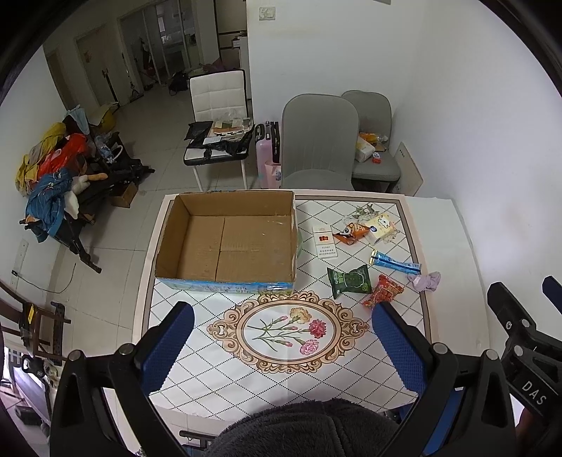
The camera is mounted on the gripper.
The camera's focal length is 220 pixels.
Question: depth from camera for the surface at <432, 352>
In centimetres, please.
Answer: 6.6

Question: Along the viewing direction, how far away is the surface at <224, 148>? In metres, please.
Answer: 1.230

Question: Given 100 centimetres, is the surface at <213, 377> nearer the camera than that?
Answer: Yep

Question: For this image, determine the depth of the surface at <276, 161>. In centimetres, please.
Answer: 128.3

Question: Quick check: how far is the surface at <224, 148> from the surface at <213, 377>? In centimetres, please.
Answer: 122.3

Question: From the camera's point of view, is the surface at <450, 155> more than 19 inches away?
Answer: Yep

